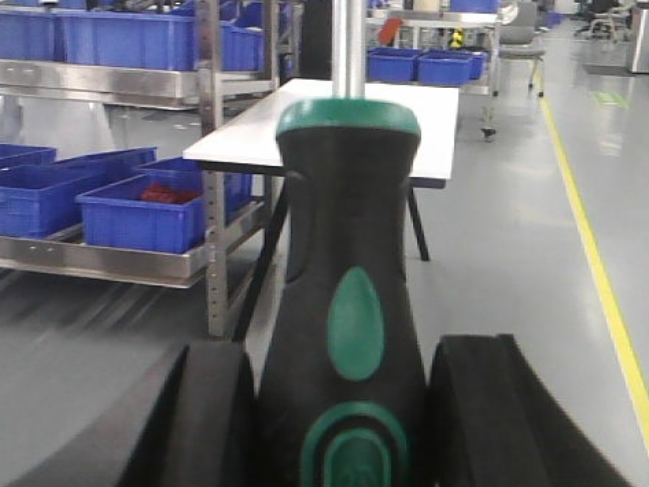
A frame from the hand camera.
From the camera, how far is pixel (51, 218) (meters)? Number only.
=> 2.09
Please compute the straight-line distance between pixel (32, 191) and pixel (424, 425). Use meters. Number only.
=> 2.11
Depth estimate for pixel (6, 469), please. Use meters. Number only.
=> 1.64
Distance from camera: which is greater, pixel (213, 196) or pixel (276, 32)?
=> pixel (276, 32)
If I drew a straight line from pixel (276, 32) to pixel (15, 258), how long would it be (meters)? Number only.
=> 1.13
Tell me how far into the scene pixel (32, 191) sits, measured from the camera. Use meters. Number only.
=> 2.02
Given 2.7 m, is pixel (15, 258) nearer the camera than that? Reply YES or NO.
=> YES
